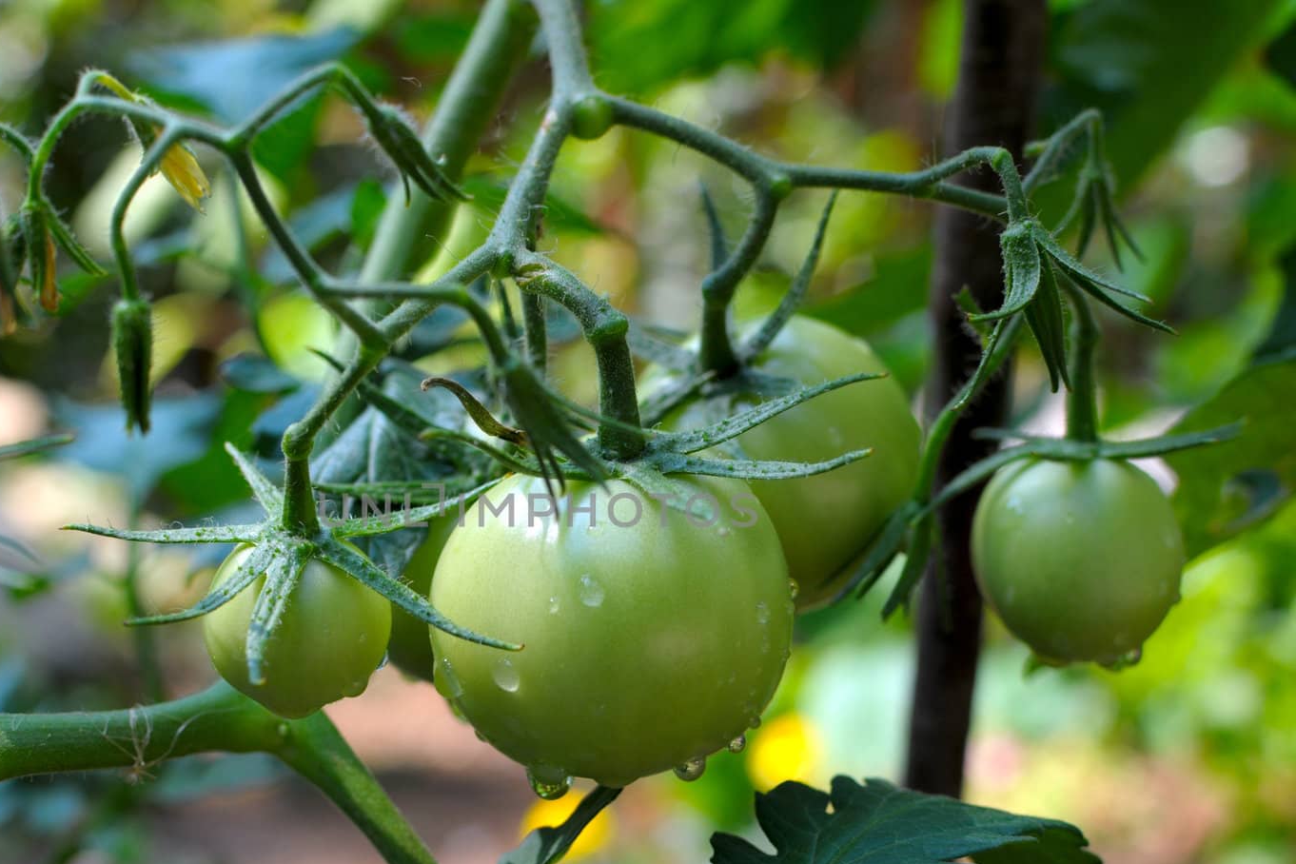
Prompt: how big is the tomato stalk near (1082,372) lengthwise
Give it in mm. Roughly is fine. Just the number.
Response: 22

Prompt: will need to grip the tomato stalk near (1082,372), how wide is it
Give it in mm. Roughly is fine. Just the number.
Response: 4

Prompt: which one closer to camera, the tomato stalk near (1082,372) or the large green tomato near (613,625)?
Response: large green tomato

